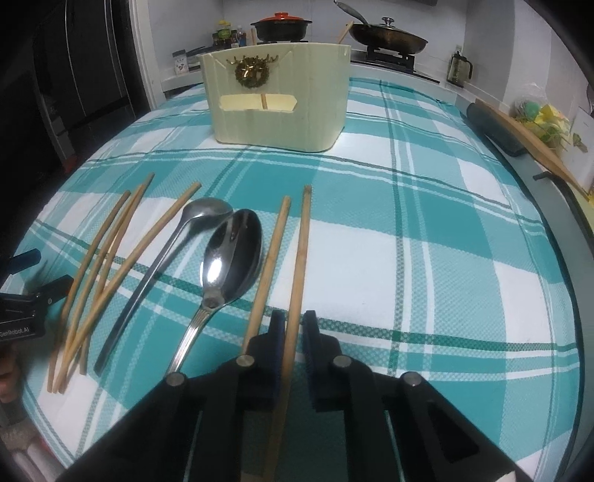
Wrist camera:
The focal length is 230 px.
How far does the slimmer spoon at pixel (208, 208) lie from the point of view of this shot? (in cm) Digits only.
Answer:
16.2
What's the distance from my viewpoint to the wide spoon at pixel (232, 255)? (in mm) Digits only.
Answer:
131
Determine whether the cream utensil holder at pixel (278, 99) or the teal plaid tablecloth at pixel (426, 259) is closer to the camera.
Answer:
teal plaid tablecloth
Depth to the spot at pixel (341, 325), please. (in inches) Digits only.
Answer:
4.9
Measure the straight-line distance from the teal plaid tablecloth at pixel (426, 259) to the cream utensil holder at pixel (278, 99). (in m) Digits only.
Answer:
0.201
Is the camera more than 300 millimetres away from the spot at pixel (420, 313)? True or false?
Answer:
false
